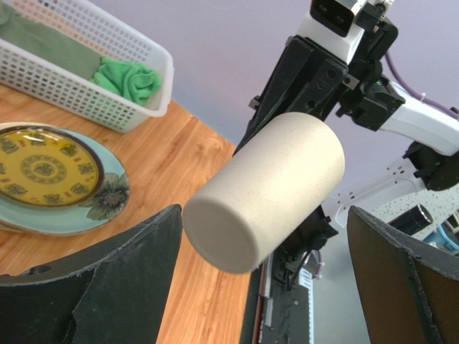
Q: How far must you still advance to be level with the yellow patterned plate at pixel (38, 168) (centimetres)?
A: 20.5 cm.
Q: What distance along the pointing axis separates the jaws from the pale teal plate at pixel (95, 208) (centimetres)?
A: It's 17.2 cm.
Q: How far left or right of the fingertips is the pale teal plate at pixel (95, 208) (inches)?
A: It comes to 10.0 in left.
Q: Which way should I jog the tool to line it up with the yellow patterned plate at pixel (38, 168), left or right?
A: Going by the photo, left.
